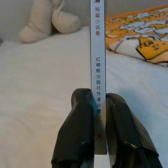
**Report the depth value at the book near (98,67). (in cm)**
The camera is 9.2 centimetres from the book near (98,67).

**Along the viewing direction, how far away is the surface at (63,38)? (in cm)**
That's 90.3 centimetres.

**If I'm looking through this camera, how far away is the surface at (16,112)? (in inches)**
Approximately 14.7 inches.

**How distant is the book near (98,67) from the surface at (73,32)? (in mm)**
I get 963 millimetres.

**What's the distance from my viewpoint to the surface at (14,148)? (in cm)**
That's 27.7 centimetres.

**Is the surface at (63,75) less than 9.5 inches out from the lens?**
No.

